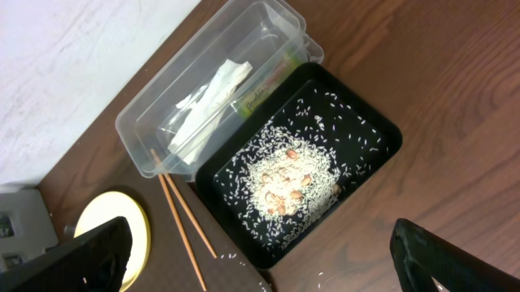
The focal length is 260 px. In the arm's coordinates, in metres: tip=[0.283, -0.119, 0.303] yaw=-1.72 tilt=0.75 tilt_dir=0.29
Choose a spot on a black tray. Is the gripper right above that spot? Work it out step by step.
Black tray: pixel (382, 122)
Going straight down, the gripper lands at: (338, 216)
Gap right in the image ≈ 0.069 m
Gap up in the image ≈ 0.129 m
Image right, in the arm's axes = (cos(yaw), sin(yaw)) = (cos(-1.72), sin(-1.72)) = (-0.149, -0.989)
Image up, in the arm's axes = (-sin(yaw), cos(yaw)) = (0.989, -0.149)
Move = gap right * image right + gap up * image up = 0.069 * (-0.149, -0.989) + 0.129 * (0.989, -0.149) = (0.117, -0.087) m
Target = tip + move = (0.283, -0.119) + (0.117, -0.087) = (0.400, -0.206) m
Length of the move = sqrt(0.117^2 + (-0.087)^2) = 0.146 m
Lined up (within 0.02 m)? 0.146 >= 0.02, so no
